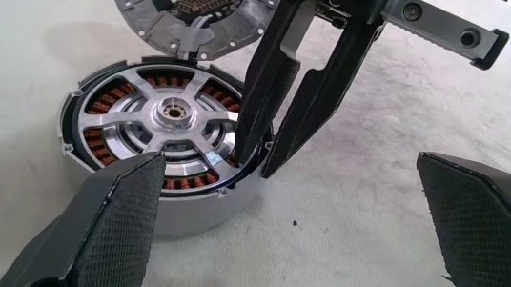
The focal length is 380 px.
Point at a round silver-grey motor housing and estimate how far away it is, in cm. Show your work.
Location: (170, 106)
Endpoints: (82, 80), (253, 195)
Apparent span = sqrt((253 - 82)^2 + (195 - 80)^2) = 206 px
Actual span: about 10.2 cm
Depth = focal length * actual span / apparent span = 380 * 10.2 / 206 = 18.8 cm
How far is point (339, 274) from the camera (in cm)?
19.1
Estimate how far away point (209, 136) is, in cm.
18.6
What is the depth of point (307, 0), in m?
0.139
